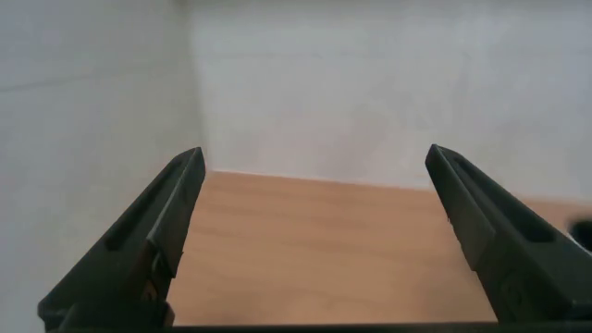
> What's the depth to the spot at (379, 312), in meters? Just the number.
0.538
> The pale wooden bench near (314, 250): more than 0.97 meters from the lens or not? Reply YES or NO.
NO
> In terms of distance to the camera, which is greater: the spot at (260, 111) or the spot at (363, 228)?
spot at (260, 111)
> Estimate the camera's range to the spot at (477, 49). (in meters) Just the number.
0.741
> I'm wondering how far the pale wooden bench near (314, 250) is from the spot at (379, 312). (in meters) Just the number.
0.206
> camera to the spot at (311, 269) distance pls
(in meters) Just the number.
0.644
